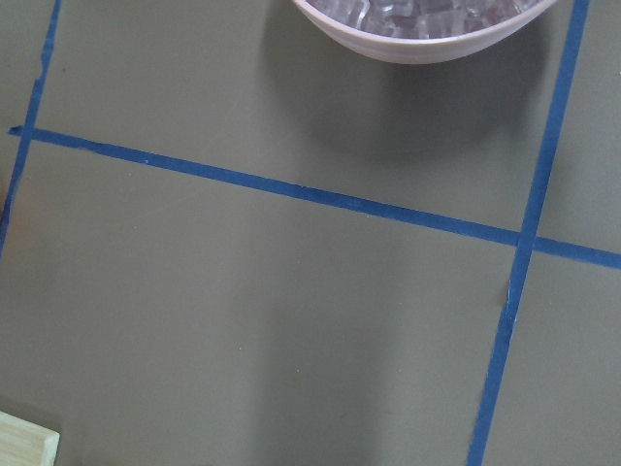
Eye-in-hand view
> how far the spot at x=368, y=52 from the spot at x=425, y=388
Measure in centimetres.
about 22.6 cm
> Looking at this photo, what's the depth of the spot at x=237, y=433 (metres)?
about 0.335 m
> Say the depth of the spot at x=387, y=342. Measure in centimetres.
about 32.0 cm
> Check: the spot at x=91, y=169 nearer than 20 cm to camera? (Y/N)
N
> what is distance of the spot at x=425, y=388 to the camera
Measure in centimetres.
about 31.5 cm
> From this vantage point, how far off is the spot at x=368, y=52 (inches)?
about 10.3 in
